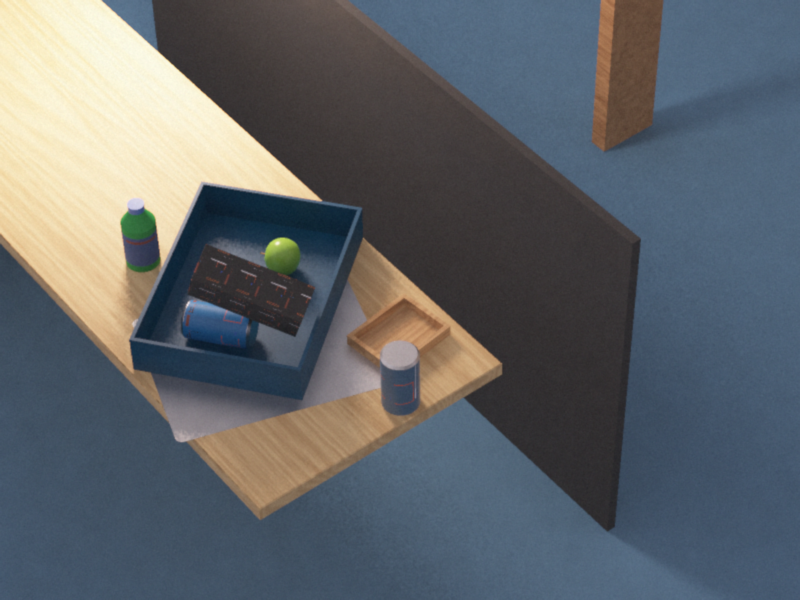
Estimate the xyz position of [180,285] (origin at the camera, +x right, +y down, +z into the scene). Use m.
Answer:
(-0.388, -0.026, 3.933)

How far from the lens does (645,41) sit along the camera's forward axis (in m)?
5.007

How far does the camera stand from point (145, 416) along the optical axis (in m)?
4.626

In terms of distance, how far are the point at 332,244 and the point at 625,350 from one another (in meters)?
0.562

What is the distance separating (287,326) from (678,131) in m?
1.739

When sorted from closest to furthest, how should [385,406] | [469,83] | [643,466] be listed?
[385,406], [643,466], [469,83]

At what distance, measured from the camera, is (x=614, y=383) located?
4.100 m

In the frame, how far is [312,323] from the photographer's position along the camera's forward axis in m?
3.865

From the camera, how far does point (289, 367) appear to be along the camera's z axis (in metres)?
3.698

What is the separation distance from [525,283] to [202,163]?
0.646m

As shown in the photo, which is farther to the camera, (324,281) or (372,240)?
(372,240)

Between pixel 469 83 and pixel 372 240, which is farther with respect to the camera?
pixel 469 83

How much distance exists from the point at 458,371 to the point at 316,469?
0.318 m

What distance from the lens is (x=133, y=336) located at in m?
3.751

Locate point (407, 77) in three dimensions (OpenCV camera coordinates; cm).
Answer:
(1.4, -41.9, 420.0)

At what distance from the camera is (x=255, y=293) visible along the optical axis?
372.1 centimetres

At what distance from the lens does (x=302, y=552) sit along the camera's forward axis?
14.357 ft

